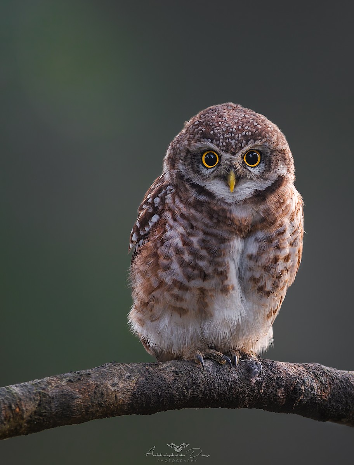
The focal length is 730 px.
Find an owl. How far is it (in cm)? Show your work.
Pixel: (216, 240)
Opposite edges: (191, 359), (244, 108)
Apparent size = √((244 − 191)² + (359 − 108)²) = 257 px
True size ≈ 17.0 cm
Distance from the camera = focal length × true size / apparent size = 730 × 17.0 / 257 = 48.3 cm
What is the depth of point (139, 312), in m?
0.508
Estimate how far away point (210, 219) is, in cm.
47.7
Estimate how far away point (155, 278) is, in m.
0.488
